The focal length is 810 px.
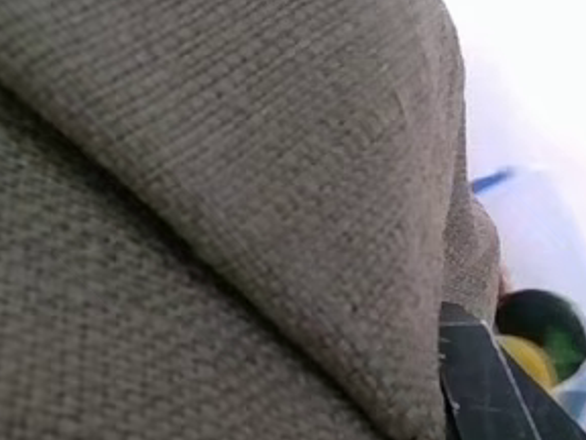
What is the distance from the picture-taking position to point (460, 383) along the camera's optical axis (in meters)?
0.074

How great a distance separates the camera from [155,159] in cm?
6.7

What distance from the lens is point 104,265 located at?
6.6 centimetres

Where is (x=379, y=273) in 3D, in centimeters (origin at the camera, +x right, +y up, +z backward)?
(0.8, -0.5, -7.3)

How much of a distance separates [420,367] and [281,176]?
0.021 metres

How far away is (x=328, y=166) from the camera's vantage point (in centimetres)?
7.4

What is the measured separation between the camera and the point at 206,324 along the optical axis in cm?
6.7

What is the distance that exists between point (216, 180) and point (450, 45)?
56mm

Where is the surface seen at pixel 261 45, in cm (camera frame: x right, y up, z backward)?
(-0.3, 1.6, -7.5)

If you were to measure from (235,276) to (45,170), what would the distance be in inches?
0.71

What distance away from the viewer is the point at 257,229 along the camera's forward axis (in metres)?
0.068

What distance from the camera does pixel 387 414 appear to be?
0.069m

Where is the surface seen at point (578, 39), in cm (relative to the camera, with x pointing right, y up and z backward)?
(20.5, 12.8, -58.2)

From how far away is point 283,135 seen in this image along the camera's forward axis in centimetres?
7.3

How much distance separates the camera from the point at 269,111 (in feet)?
0.239

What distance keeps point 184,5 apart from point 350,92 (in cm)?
1.8

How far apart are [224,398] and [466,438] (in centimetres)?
2.1
